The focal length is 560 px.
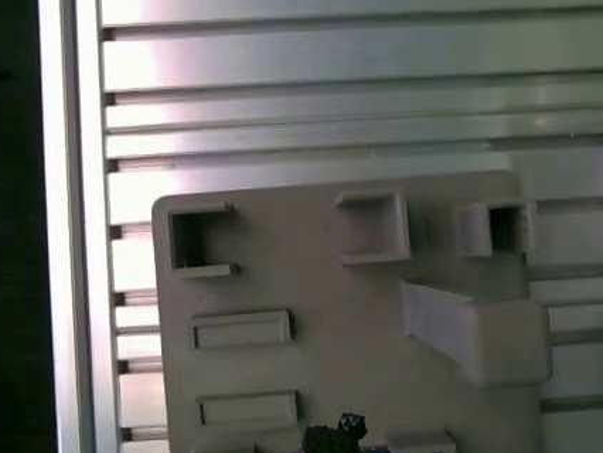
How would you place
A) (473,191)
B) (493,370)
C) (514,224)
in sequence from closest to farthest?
(493,370)
(514,224)
(473,191)

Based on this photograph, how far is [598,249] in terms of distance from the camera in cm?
34.0

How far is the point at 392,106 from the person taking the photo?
339 mm

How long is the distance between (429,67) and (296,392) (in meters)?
0.21

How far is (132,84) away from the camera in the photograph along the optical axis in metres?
0.34

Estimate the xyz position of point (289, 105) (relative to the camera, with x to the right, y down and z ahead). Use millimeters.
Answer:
(-7, -72, 337)

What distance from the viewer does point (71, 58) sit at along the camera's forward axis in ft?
1.11

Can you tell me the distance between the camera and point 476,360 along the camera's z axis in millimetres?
191

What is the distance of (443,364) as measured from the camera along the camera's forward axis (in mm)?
328

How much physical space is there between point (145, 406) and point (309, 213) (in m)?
0.15

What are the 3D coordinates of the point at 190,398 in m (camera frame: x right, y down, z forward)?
(-0.064, 0.099, 0.322)

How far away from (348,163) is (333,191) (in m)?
0.02

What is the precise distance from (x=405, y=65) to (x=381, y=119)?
0.04m

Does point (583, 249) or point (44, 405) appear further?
point (44, 405)

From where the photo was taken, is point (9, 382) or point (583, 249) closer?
point (583, 249)

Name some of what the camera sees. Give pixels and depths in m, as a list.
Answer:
- grey moulded plastic fixture (312, 272): 0.327 m

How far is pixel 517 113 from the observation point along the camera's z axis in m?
0.34

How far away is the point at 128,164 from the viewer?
336 mm
